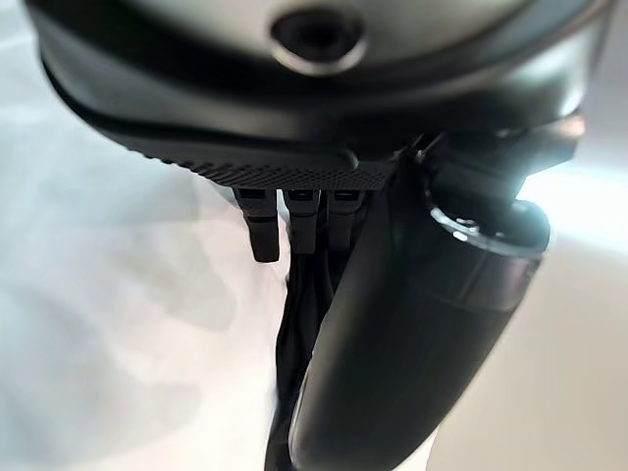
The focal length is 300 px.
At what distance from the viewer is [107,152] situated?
144mm

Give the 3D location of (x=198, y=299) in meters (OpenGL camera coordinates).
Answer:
(-0.062, -0.025, -0.142)

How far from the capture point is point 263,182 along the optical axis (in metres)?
0.085

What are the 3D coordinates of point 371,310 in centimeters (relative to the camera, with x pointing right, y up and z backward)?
(0.9, -1.4, -6.5)

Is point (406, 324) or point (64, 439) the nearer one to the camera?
point (406, 324)

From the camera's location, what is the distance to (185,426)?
0.129 m

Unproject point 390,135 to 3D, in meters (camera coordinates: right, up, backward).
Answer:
(0.012, 0.021, -0.056)

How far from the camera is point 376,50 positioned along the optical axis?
0.149 ft

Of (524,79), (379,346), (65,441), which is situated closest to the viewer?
(524,79)

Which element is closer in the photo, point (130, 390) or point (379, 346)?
point (379, 346)

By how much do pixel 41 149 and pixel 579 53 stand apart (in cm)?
19.8

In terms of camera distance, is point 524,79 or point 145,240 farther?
point 145,240

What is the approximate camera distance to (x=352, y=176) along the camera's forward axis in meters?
0.082

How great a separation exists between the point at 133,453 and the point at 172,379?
0.093ft

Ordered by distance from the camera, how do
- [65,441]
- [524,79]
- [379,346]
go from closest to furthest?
[524,79], [379,346], [65,441]

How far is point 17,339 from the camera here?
11.2 centimetres

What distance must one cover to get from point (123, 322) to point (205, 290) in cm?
3.4

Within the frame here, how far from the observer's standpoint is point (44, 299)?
11.7 centimetres

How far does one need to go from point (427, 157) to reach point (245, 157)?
4.0 centimetres

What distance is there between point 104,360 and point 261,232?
82mm

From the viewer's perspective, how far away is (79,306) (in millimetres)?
120

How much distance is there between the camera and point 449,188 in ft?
0.193

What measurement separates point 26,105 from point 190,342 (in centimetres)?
15.1
